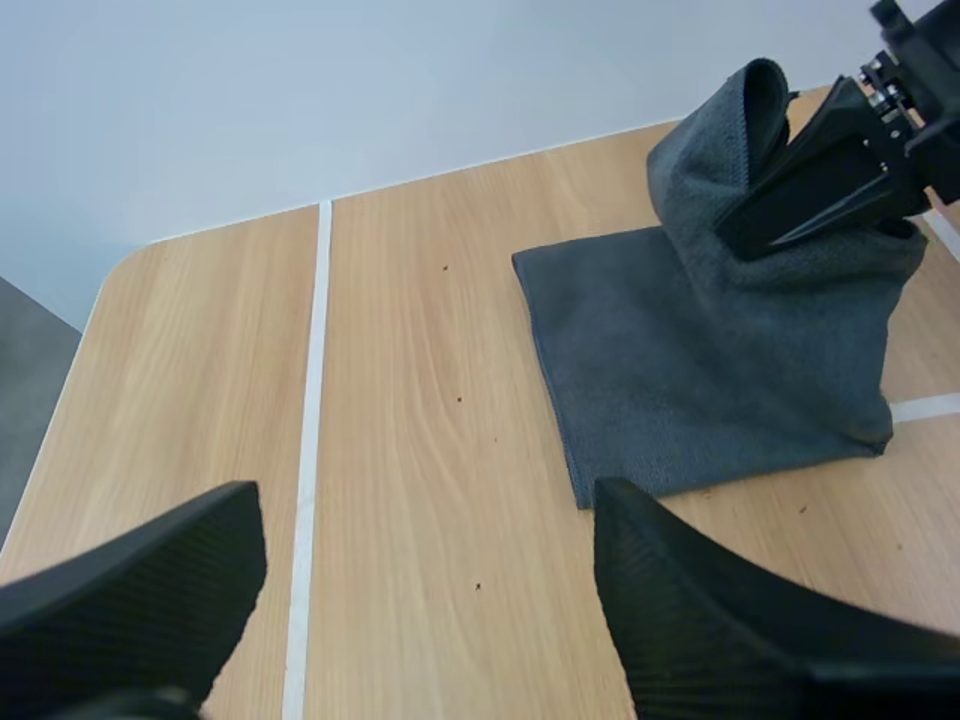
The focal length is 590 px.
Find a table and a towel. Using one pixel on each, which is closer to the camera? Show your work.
Table: at (128, 276), depth: about 52.8 cm
Towel: at (705, 362), depth: about 35.3 cm
Depths: 35.3 < 52.8
Closer: towel
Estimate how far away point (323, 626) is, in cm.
32.3
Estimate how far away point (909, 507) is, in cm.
29.9
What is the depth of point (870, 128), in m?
0.207
